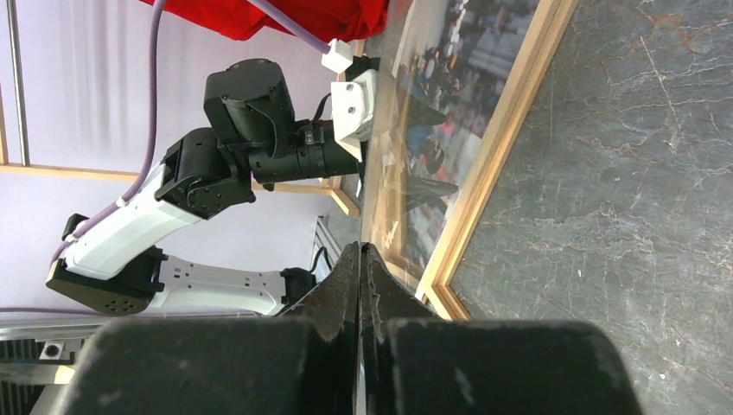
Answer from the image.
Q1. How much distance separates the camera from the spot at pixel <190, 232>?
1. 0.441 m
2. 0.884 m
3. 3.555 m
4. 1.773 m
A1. 2

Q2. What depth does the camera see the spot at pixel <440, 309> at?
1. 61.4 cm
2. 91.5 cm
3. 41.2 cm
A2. 3

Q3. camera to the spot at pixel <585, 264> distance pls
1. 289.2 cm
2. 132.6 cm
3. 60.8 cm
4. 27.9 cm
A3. 4

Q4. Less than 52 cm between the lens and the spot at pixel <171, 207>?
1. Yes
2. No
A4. 1

